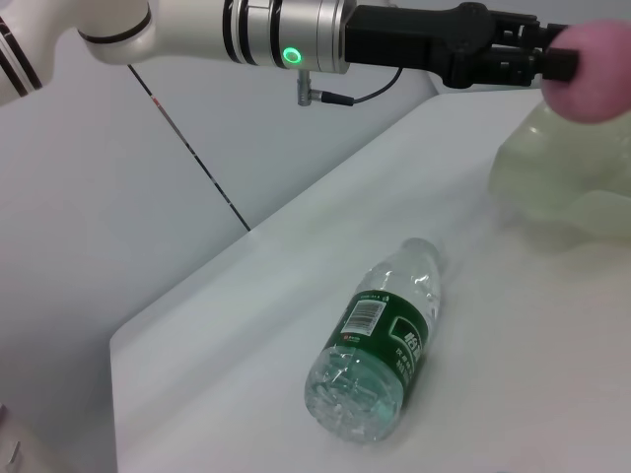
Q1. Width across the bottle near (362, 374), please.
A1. 57 millimetres

